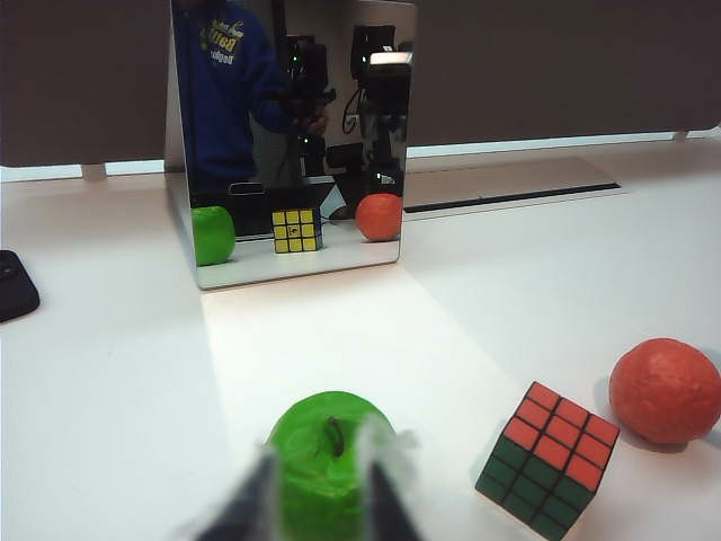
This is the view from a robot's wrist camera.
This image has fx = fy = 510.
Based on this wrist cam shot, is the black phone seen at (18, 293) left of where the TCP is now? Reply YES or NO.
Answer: YES
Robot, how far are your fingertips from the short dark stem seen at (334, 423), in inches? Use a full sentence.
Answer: The Euclidean distance from the gripper fingertips to the short dark stem seen at (334, 423) is 6.8 inches.
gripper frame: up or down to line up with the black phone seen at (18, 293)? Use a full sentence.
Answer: To aim directly at the black phone seen at (18, 293), the end effector must shift, in its own frame, down.
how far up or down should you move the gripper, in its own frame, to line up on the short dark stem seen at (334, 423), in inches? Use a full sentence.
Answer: In the end effector's frame, the vertical correction needed to align with the short dark stem seen at (334, 423) is 4.6 inches down.
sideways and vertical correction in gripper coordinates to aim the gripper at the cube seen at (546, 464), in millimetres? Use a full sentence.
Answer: To center the cube seen at (546, 464) on the tool axis, the gripper moves 107 millimetres to the right and 155 millimetres down.
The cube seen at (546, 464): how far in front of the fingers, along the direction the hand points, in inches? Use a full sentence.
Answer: For the fingertips to be even with the cube seen at (546, 464), the arm must advance 5.4 inches.
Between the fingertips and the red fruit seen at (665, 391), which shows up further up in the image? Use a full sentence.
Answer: In the image, the red fruit seen at (665, 391) appears further up.
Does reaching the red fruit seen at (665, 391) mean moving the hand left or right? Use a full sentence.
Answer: The red fruit seen at (665, 391) is positioned to the gripper's right.
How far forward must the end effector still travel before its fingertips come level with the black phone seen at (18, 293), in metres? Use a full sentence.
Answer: Measured along the approach axis, the fingertips are short of the black phone seen at (18, 293) by 0.269 metres.
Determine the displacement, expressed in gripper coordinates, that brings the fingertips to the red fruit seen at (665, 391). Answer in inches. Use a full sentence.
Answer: In the end effector's own frame, reaching the red fruit seen at (665, 391) takes a move of 8.2 inches to the right, 6.4 inches down and 8.0 inches forward.
